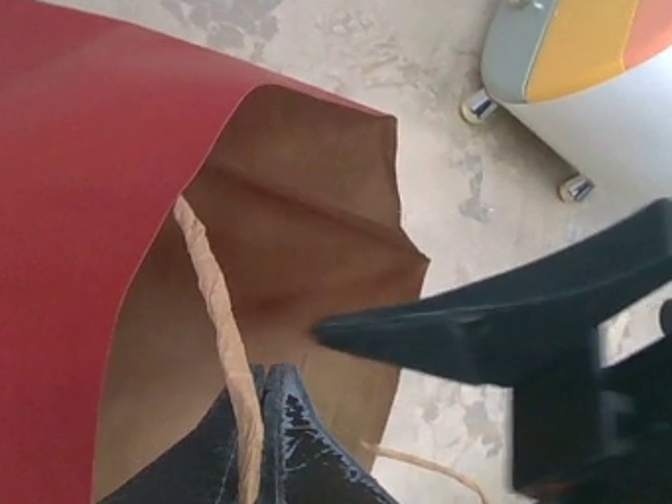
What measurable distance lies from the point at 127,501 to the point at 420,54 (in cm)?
57.7

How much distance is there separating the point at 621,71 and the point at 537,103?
0.071m

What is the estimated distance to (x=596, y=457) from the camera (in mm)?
225

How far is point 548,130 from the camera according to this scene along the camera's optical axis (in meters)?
0.573

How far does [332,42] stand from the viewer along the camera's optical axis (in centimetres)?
57.4

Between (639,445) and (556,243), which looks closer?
(639,445)

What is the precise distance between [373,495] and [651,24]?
46.1cm

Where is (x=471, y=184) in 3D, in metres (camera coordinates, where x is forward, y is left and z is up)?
(0.634, -0.111, 0.056)

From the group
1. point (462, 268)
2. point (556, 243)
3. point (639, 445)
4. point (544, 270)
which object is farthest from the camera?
point (556, 243)

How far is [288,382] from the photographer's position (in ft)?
0.430

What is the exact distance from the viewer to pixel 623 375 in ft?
0.794

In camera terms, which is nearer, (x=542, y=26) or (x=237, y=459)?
(x=237, y=459)

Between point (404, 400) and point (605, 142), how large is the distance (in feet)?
0.774

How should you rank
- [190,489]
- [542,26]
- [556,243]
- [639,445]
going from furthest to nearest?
[556,243] → [542,26] → [639,445] → [190,489]

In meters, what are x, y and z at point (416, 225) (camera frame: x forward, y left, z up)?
(0.599, -0.062, 0.021)

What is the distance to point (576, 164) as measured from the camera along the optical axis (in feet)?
2.017

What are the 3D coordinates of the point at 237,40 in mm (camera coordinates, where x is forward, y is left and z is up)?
(531, 69, 147)

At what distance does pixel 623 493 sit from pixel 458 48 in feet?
1.603

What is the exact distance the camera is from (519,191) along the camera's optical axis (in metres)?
0.661

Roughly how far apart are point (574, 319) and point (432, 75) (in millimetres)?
422

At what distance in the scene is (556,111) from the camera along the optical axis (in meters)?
0.536

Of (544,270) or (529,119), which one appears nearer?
(544,270)

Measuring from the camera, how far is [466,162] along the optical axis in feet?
2.076
